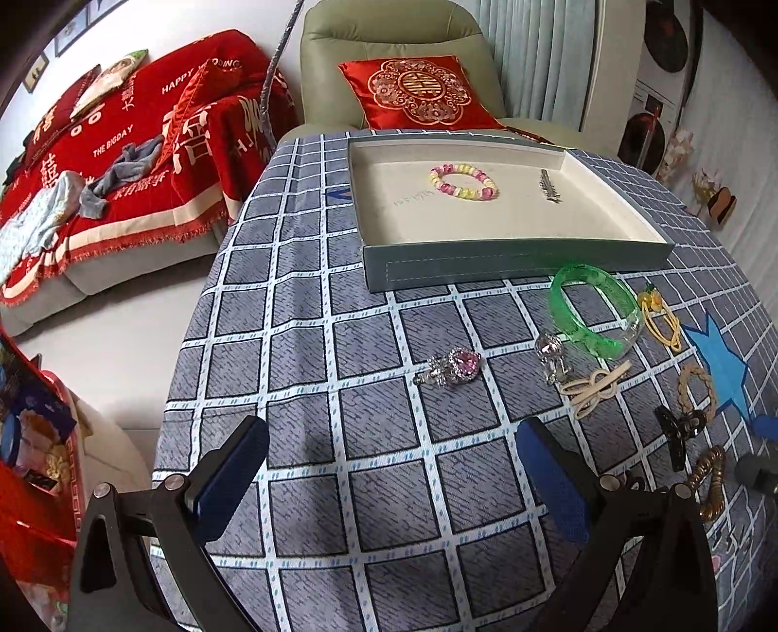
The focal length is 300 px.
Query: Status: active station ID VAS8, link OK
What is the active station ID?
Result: The active station ID is VAS8.
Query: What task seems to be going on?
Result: Sorting jewellery and hair accessories
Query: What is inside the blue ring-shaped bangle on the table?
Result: The ring-shaped bangle is green, not blue, and only the tablecloth shows through it.
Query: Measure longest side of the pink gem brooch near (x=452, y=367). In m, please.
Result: Approx. 0.032 meters
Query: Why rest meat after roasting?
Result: So it keeps its juices
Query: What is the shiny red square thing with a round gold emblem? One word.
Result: Cushion
